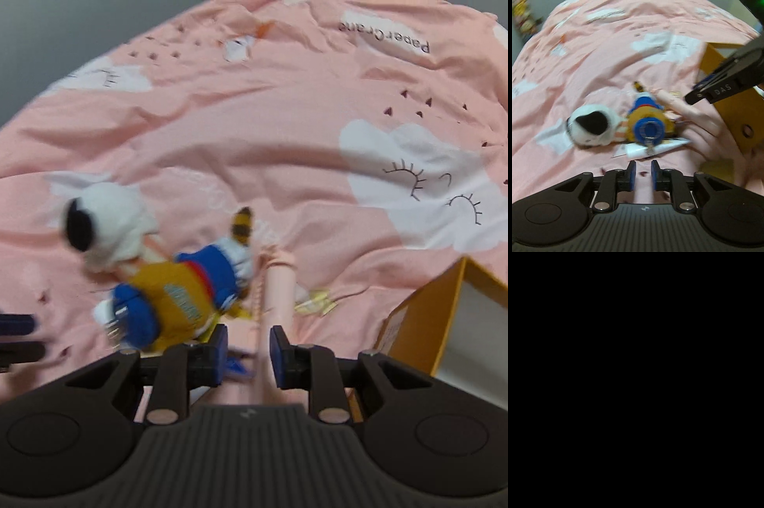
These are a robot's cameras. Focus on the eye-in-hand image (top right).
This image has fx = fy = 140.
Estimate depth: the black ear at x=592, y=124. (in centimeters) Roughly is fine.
That's 20 centimeters.
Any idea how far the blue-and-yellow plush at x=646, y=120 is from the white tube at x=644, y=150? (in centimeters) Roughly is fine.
They're about 5 centimeters apart.
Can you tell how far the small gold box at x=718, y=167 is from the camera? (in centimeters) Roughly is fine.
The small gold box at x=718, y=167 sits about 24 centimeters away.
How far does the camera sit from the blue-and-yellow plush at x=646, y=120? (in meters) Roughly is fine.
I'd say 0.22 meters.
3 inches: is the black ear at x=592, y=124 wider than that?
No.
